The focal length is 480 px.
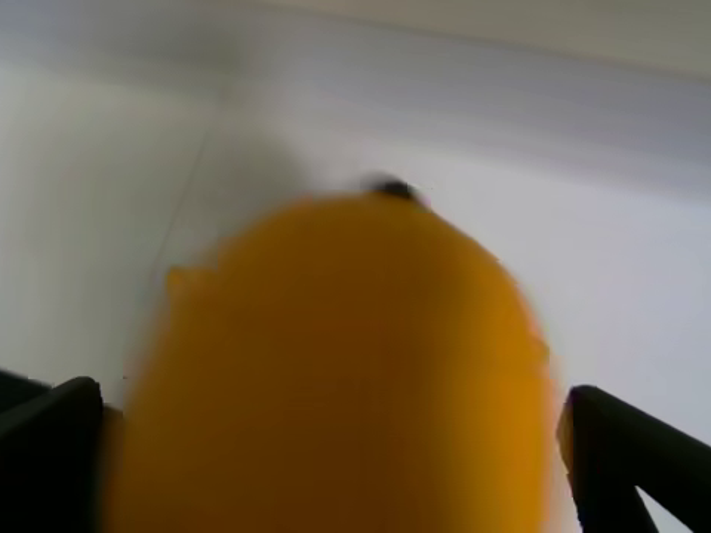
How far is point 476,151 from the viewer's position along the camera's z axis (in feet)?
0.693

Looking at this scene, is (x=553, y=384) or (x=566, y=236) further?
(x=566, y=236)

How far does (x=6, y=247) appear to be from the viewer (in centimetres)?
19.0

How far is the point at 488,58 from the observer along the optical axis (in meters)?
0.229

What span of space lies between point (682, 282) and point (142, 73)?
0.814 feet

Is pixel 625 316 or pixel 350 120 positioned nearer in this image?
pixel 625 316

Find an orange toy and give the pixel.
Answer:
(335,369)

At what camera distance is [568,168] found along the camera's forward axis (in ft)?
0.686

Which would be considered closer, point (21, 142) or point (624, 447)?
point (624, 447)

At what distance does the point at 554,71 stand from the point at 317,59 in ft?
0.353

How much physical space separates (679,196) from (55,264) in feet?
0.840

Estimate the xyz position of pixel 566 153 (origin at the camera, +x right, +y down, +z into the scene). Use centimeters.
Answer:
(8.8, -4.8, 21.2)

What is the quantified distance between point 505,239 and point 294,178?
90 mm

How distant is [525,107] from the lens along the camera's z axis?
0.720ft

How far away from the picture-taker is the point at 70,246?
191 mm

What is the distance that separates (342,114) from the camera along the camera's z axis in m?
0.217

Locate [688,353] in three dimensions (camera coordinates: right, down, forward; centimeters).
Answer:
(11.7, 3.1, 18.3)

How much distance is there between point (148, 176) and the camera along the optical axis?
0.204 metres
